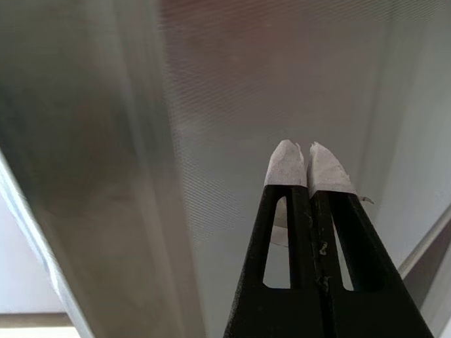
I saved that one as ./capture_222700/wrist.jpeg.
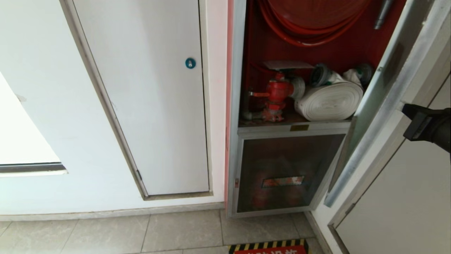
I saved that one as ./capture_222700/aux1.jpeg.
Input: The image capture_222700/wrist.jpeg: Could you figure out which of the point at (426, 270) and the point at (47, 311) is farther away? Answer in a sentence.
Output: Out of the point at (426, 270) and the point at (47, 311), the one further from the camera is the point at (47, 311).
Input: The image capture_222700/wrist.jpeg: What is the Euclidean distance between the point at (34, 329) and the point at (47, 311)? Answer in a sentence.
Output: As the crow flies, the point at (34, 329) to the point at (47, 311) is 0.07 metres.
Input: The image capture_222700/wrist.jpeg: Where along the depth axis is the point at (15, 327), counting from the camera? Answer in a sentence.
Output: The z-distance from the camera to the point at (15, 327) is 1.32 metres.
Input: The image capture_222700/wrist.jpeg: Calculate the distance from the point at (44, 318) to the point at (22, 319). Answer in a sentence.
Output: The point at (44, 318) and the point at (22, 319) sit about 0.07 metres from each other.
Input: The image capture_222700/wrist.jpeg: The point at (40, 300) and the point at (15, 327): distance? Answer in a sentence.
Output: In the real scene, the point at (40, 300) and the point at (15, 327) are separated by 0.14 metres, point to point.
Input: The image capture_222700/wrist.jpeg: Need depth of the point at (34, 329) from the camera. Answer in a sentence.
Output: In camera coordinates, the point at (34, 329) has a depth of 1.32 metres.
